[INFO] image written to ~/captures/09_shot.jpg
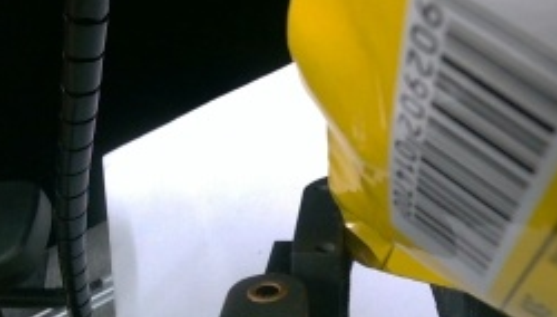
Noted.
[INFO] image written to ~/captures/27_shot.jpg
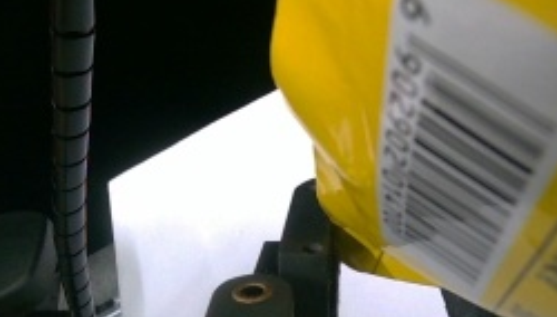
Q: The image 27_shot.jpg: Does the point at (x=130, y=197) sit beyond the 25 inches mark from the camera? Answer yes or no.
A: No.
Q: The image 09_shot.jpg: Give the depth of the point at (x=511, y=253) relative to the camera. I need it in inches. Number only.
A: 2.6
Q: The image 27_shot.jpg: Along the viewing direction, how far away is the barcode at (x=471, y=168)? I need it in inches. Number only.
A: 1.9
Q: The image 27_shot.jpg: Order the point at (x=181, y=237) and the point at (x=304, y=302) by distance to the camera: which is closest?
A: point at (x=304, y=302)
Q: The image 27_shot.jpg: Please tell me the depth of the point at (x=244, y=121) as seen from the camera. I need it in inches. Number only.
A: 16.6
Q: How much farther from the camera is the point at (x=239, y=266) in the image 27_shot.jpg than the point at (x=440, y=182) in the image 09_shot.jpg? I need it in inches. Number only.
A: 9.0
